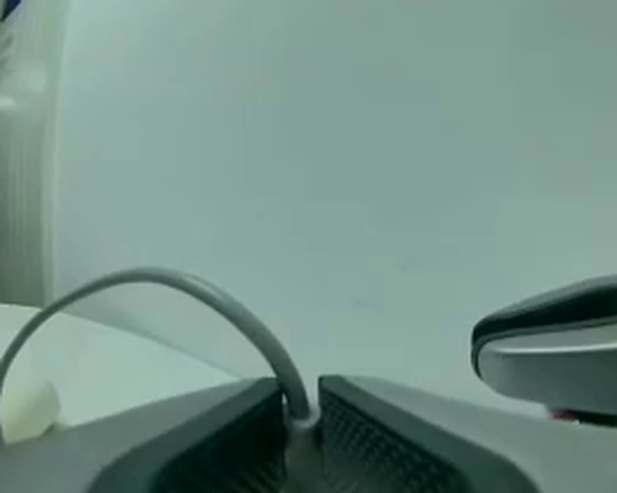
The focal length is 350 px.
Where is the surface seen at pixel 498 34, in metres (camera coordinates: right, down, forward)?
(0.199, -0.214, 0.305)

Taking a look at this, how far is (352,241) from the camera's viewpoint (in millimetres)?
416

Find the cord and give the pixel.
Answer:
(142, 277)

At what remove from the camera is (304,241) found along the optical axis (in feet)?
1.462

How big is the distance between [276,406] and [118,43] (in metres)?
0.766

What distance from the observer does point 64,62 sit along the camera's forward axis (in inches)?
27.99

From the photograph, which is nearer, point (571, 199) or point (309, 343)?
point (571, 199)

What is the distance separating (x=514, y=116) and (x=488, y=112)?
0.026 meters

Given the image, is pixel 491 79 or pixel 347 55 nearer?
pixel 491 79

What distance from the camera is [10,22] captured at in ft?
3.146

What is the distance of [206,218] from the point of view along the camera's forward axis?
52.3cm

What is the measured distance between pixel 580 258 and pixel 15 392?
0.584m

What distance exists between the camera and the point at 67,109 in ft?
2.332

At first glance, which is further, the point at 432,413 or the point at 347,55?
the point at 347,55

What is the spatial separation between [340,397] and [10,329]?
0.724 meters

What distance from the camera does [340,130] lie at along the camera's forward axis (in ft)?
1.323

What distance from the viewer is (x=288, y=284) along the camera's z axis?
0.465m

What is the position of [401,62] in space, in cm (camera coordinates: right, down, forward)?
(10.6, -20.2, 35.7)
